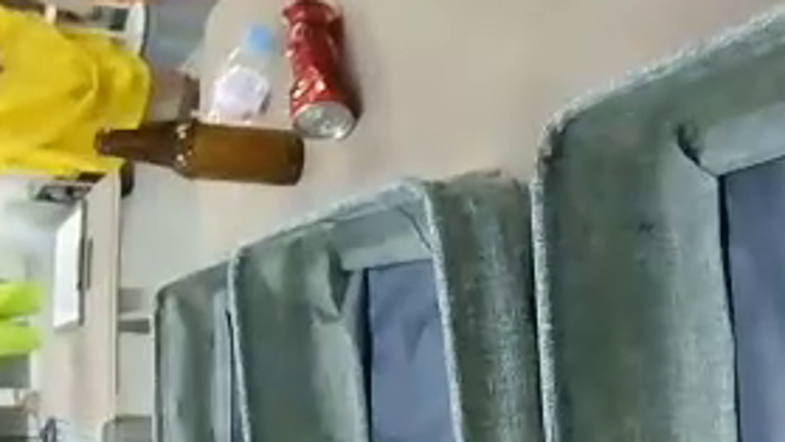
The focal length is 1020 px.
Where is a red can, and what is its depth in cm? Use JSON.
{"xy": [322, 102], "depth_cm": 83.9}
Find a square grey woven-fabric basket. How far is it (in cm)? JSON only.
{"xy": [451, 232], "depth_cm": 53.5}
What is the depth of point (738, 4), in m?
0.475
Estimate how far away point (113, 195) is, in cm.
267.0
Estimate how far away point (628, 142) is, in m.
0.476
